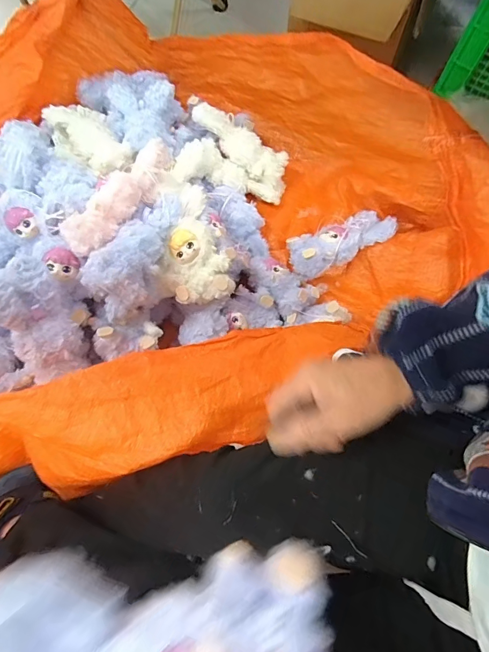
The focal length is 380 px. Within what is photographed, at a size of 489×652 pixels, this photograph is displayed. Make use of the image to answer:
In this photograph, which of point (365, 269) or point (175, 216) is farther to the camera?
point (365, 269)

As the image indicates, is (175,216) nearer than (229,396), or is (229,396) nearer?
(229,396)

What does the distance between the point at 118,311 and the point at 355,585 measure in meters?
0.479

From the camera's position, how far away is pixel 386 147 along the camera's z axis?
763 mm

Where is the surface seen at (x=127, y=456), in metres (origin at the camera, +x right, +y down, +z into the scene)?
(-0.131, 0.146, 0.426)

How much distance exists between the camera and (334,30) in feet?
2.887

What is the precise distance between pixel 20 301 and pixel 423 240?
71.1 cm

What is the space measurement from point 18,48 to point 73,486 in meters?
0.850

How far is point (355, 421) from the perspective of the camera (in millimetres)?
280

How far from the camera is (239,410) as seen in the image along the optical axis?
0.433m

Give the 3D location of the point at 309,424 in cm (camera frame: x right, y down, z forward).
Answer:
(4.8, 7.3, 28.2)

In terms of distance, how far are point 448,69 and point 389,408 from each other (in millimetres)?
883

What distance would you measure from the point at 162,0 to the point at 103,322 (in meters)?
1.140

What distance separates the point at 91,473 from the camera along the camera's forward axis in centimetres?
46.4

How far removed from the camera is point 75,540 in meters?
0.450

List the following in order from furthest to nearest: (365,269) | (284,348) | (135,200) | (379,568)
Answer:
(365,269)
(135,200)
(284,348)
(379,568)

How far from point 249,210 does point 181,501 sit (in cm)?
60.8

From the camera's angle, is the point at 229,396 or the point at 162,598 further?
the point at 229,396

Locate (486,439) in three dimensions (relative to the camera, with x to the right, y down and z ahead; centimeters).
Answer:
(16.9, 8.0, 26.6)

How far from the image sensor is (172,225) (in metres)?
0.648

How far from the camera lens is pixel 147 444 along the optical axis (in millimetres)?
425

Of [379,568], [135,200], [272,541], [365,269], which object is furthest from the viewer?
[365,269]

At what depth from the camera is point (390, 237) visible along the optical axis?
0.782 metres
